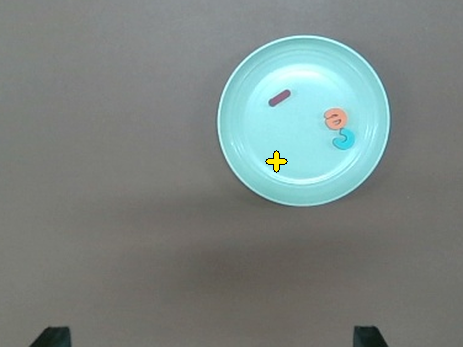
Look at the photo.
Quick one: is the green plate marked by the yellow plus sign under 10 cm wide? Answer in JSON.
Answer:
{"answer": false}
